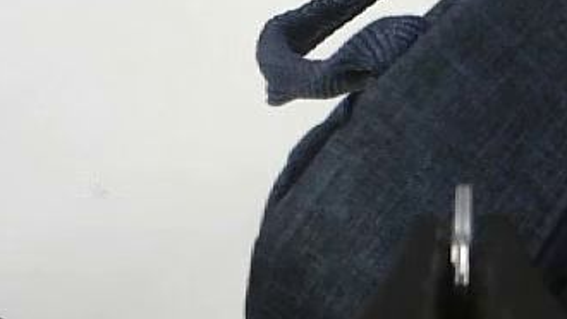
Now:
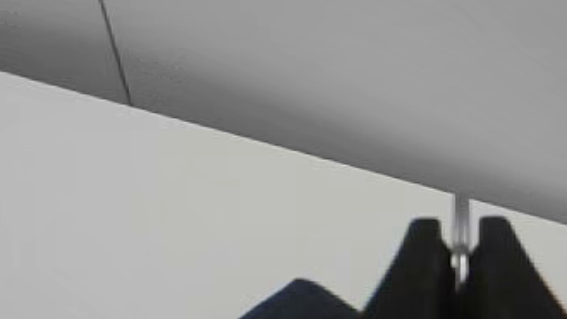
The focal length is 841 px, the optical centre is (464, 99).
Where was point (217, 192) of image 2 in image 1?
out of view
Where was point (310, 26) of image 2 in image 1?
out of view
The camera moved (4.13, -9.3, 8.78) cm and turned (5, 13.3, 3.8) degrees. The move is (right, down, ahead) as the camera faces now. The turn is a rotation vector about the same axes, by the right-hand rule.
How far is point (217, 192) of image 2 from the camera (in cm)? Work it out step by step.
Same point in image 1: out of view, so can't triangulate
Depth by eye: about 48.4 cm
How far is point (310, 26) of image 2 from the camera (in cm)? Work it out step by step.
Same point in image 1: out of view, so can't triangulate
Depth by eye: about 49.3 cm
